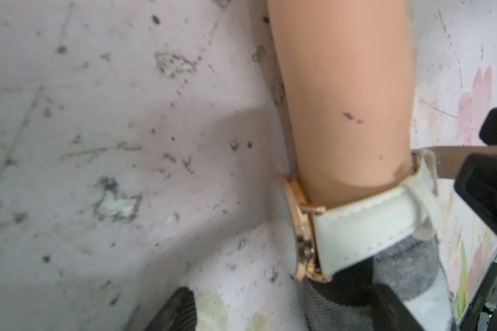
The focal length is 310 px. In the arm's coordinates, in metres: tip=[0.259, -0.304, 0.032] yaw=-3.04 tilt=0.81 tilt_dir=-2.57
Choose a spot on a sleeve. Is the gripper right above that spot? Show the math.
Sleeve: pixel (343, 319)
Spot straight below the gripper: (243, 275)
Offset right in the image ≈ 0.017 m
Offset up in the image ≈ -0.009 m
Image right, in the arm's axes = (cos(yaw), sin(yaw)) = (cos(-3.04), sin(-3.04)) = (-0.995, -0.101)
Image up, in the arm's axes = (-sin(yaw), cos(yaw)) = (0.101, -0.995)
Move = offset right × image right + offset up × image up = 0.017 × (-0.995, -0.101) + (-0.009) × (0.101, -0.995) = (-0.018, 0.007) m
Target = tip + move = (0.259, -0.304) + (-0.018, 0.007) = (0.241, -0.297) m
Distance to move = √((-0.018)² + 0.007²) = 0.019 m
Lined up (within 0.02 m)? 0.019 < 0.02, so yes
